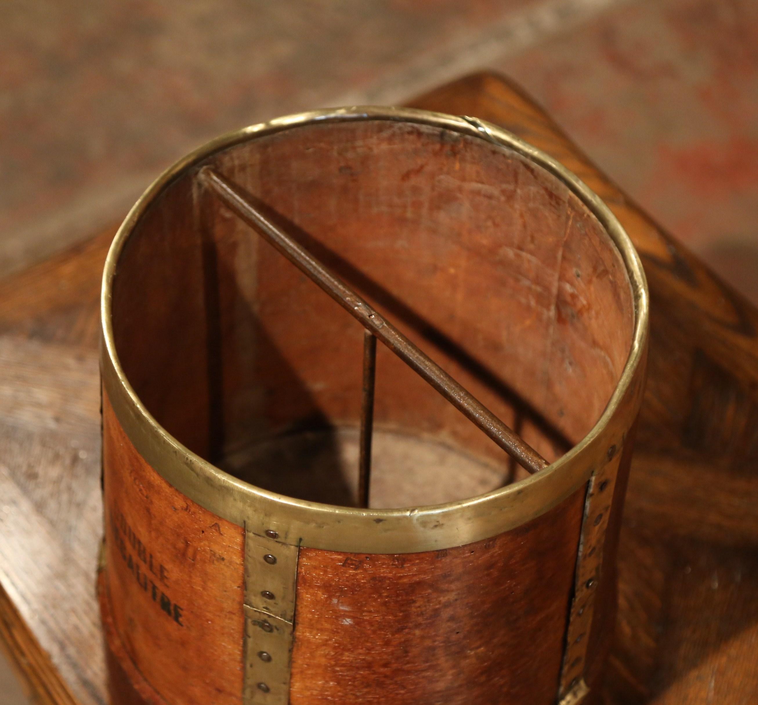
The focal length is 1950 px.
Query: check: width of the brass rim band < 0.6 m? True or false?
Result: true
